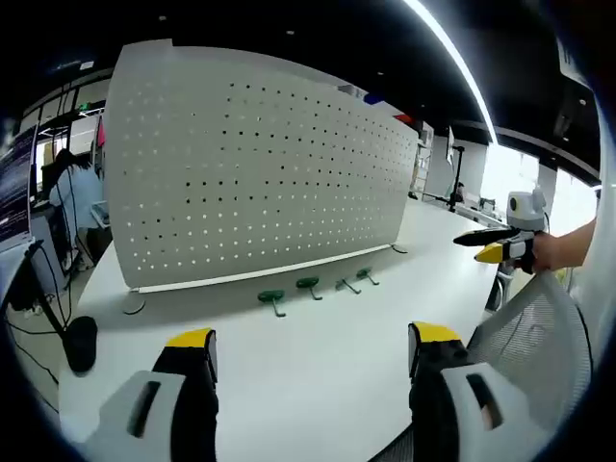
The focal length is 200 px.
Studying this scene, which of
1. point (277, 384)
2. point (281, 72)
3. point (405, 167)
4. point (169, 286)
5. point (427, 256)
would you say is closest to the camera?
point (277, 384)

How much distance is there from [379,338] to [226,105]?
41.5cm

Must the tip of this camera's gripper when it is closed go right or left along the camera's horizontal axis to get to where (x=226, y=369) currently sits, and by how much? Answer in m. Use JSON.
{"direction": "left", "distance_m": 0.097}

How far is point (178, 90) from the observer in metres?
0.19

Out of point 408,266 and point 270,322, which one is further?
point 408,266

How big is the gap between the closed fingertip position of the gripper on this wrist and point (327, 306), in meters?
0.22

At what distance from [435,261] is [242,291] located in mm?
558

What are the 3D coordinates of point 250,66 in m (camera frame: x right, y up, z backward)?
(-0.093, 0.260, -0.224)

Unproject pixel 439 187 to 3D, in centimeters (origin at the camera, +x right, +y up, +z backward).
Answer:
(335.5, 125.8, -444.5)

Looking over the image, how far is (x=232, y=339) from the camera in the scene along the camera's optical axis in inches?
9.25

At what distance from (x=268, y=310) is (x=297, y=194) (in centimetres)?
20.7

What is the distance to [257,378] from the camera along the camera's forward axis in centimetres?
18.7

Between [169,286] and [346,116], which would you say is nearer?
[169,286]

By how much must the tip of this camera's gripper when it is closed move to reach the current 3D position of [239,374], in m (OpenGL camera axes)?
(-0.081, -0.112, -0.061)

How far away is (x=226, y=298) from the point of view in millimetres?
308

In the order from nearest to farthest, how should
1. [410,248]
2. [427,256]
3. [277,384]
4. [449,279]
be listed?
[277,384]
[449,279]
[427,256]
[410,248]

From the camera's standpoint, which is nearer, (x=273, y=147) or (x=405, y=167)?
(x=273, y=147)

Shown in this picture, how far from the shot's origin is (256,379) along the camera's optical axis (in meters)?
0.18

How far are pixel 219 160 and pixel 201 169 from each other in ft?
0.10

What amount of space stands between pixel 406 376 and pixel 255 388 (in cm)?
19.0

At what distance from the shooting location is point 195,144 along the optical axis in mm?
238

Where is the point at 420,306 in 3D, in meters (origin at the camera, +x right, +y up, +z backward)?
(0.215, -0.140, -0.342)

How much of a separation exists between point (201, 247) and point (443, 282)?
547mm

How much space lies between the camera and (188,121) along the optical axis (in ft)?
0.71

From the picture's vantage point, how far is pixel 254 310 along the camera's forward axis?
0.30m

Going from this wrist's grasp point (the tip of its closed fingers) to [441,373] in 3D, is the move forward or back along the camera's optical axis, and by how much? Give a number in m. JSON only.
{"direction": "back", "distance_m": 0.072}

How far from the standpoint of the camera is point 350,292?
1.235 ft
